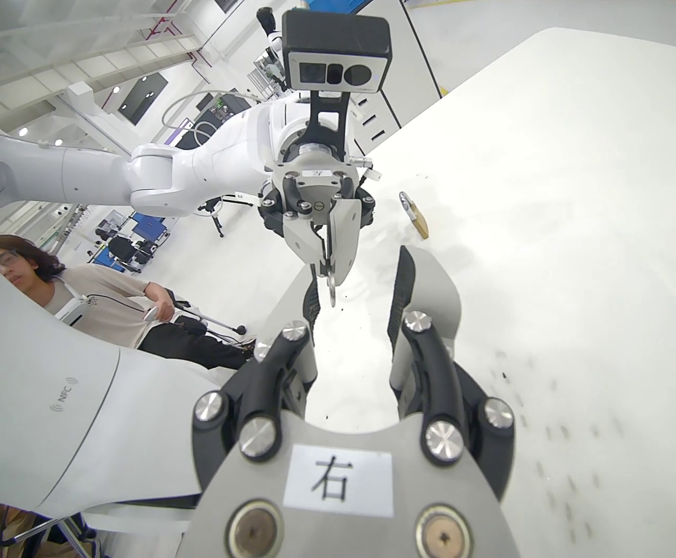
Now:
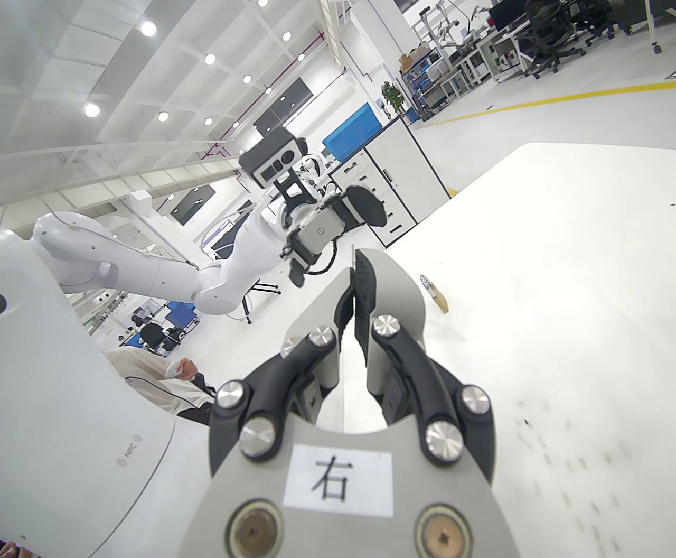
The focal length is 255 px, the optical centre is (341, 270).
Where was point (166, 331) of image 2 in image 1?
[135, 244]
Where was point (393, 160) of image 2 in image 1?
hidden
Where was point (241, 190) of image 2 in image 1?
[198, 80]
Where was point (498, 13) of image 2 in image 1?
out of view
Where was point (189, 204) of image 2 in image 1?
[139, 98]
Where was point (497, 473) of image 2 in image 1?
hidden
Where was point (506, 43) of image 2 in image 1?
out of view
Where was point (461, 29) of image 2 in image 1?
out of view
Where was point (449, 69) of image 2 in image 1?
out of view
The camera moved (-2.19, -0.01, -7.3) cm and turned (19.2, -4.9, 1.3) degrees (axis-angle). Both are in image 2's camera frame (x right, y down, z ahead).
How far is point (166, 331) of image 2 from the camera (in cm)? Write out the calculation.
Match in image 1: (135, 244)
Lens distortion: too large to triangulate
Estimated depth ≈ 428.9 cm
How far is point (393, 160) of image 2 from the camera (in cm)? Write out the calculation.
Match in image 1: hidden, so can't triangulate
Estimated depth ≈ 221.6 cm
